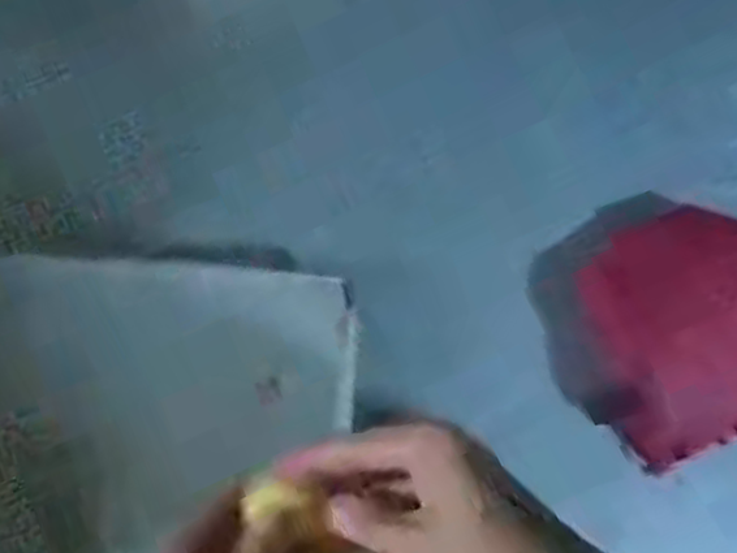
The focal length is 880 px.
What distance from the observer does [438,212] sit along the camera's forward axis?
0.84m

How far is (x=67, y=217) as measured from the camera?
69.6 cm

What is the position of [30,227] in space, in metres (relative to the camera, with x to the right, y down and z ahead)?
(-0.271, -0.039, 0.675)

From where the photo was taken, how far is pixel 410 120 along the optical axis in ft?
2.81

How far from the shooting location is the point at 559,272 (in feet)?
2.05

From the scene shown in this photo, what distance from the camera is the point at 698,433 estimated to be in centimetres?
61.3

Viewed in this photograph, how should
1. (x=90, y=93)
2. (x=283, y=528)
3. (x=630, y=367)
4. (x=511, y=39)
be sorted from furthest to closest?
1. (x=511, y=39)
2. (x=90, y=93)
3. (x=630, y=367)
4. (x=283, y=528)

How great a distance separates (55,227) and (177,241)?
112 millimetres

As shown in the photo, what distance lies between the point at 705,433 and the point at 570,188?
0.28 meters

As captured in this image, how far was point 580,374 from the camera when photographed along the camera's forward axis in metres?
0.62

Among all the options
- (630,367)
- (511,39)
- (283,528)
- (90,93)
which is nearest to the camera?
(283,528)

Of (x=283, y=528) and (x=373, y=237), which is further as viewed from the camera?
(x=373, y=237)

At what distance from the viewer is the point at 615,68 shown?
0.80 meters

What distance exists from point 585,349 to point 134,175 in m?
0.38

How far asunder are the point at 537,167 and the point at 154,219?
35.8cm

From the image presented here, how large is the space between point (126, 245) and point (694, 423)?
44.3 cm

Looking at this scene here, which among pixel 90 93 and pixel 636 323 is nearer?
pixel 636 323

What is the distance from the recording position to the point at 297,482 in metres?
0.48

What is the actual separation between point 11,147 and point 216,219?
0.20 meters

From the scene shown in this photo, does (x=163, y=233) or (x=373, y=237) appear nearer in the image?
(x=163, y=233)

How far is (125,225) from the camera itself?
2.384ft

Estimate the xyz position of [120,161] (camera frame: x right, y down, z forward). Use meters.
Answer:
(-0.212, -0.098, 0.723)

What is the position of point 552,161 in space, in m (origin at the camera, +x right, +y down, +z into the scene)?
(0.167, -0.109, 0.832)
